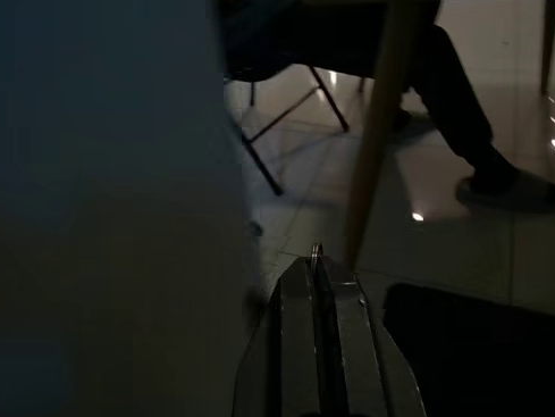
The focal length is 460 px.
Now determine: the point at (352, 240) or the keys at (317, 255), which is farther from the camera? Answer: point at (352, 240)
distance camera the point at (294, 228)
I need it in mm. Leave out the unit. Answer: 1147
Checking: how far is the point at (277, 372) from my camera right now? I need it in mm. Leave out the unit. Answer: 72
